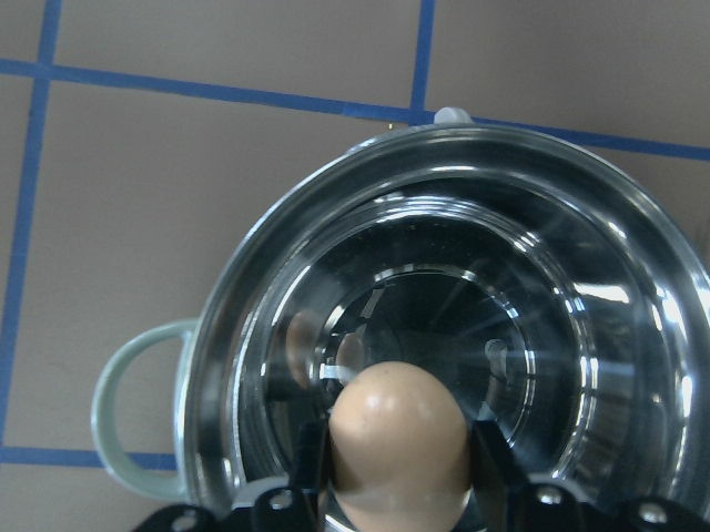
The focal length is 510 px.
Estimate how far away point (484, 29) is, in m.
0.363
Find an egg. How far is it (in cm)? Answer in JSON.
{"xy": [395, 423], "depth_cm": 14.7}
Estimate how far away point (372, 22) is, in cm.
35.3
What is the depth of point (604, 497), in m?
0.266
